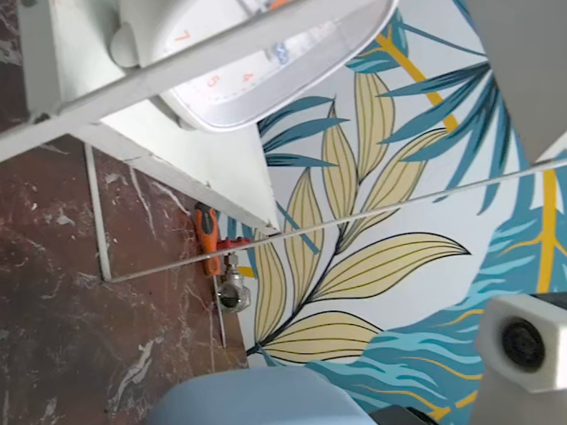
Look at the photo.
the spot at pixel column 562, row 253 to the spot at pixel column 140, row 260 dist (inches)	22.4
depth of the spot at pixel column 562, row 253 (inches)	30.9
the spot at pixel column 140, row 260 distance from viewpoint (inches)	19.7
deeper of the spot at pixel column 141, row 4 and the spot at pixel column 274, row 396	spot at pixel column 274, row 396
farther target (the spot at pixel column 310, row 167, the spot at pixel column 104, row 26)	spot at pixel column 310, row 167
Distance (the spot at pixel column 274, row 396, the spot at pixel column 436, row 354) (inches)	25.8
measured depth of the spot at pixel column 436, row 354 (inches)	31.4
